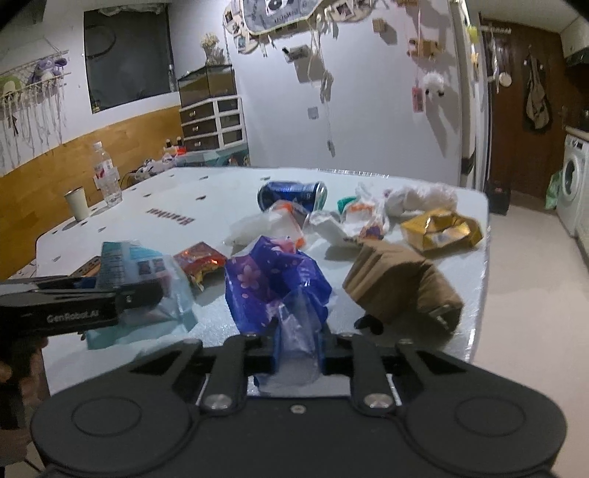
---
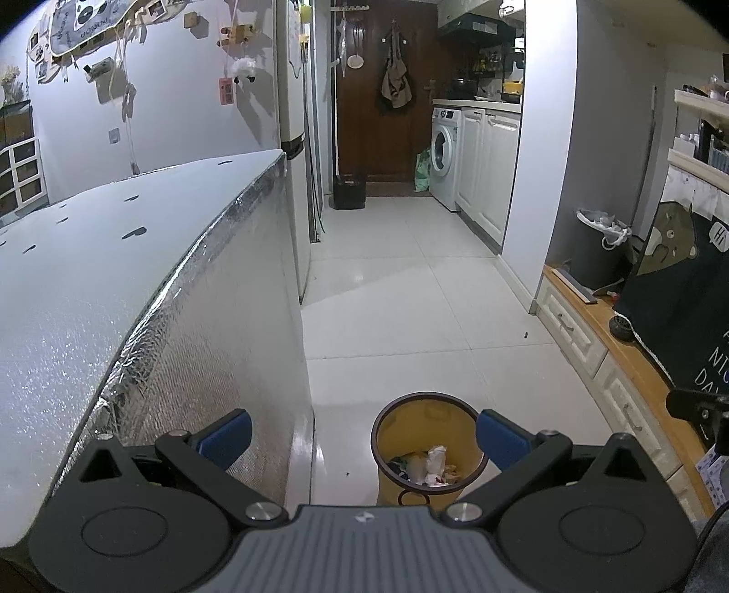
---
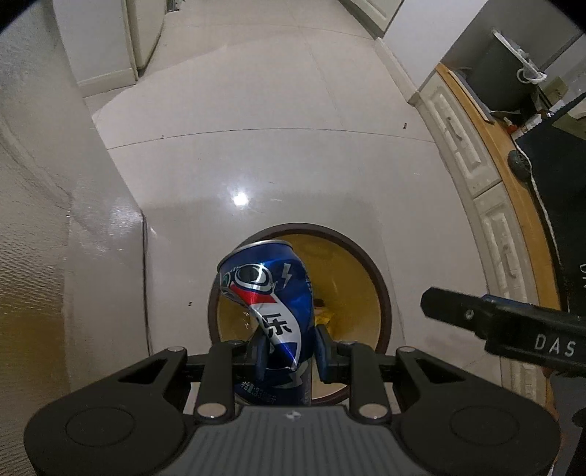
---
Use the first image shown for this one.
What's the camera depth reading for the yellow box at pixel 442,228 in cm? Approx. 30.9 centimetres.
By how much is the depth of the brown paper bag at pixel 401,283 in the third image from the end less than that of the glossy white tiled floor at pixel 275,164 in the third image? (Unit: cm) 48.9 centimetres.
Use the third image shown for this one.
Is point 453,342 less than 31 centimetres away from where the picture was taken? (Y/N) N.
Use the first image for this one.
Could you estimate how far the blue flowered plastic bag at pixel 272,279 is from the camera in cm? Approx. 17.3 centimetres.
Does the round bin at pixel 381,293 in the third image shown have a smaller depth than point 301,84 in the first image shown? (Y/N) Y.
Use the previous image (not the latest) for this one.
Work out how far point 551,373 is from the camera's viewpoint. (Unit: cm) Approx. 114.0 centimetres.
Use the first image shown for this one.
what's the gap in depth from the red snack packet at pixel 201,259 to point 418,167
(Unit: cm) Approx. 69.5 centimetres.
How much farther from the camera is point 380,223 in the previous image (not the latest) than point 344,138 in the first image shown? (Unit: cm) 114.4 centimetres.
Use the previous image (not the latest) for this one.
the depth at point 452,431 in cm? Approx. 76.9 centimetres.
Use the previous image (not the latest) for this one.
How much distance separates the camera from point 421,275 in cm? Approx. 169.6 centimetres.
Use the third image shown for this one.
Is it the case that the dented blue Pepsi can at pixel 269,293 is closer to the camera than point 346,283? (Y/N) Y.
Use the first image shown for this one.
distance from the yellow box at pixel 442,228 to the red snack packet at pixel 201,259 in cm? Approx. 29.5 centimetres.
